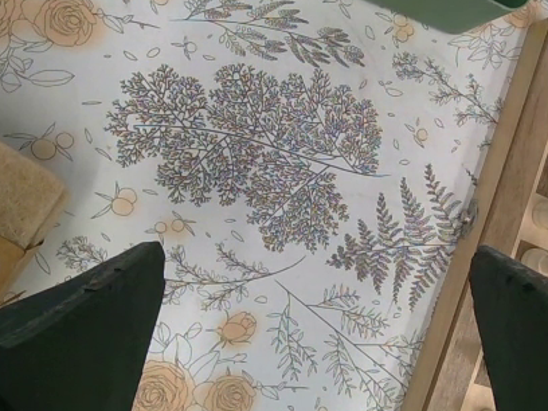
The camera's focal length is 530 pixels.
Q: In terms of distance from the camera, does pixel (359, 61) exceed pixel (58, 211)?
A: yes
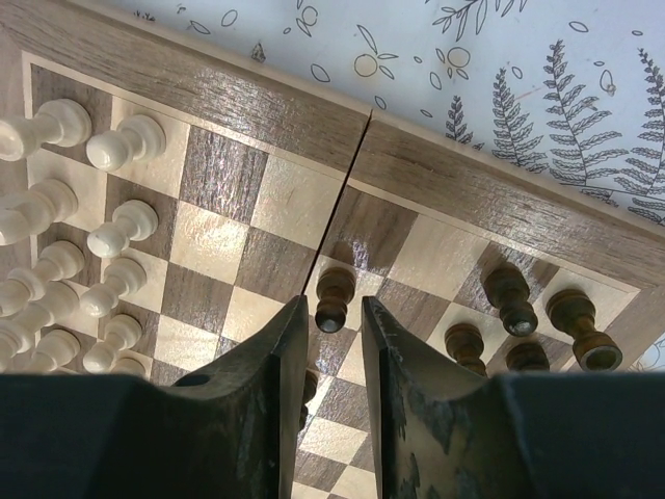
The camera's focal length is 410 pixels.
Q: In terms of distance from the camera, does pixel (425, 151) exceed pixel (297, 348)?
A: yes
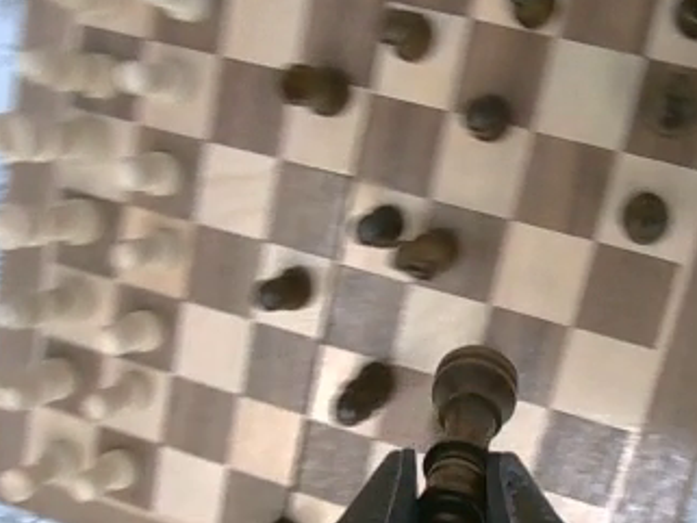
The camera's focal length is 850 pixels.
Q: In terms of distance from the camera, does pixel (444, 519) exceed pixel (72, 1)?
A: no
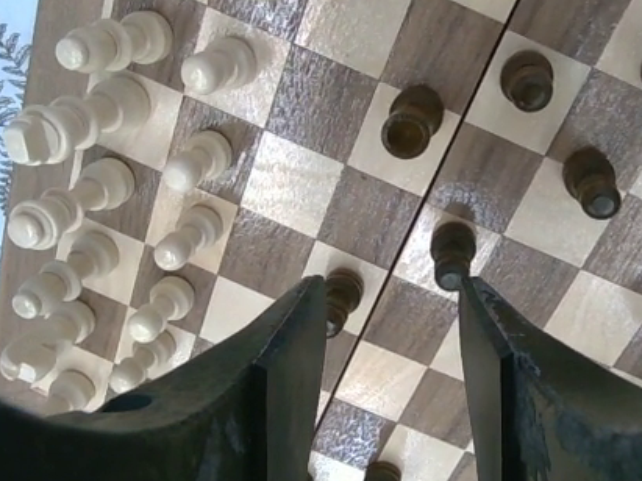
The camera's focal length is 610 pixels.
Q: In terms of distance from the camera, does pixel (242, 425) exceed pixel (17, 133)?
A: no
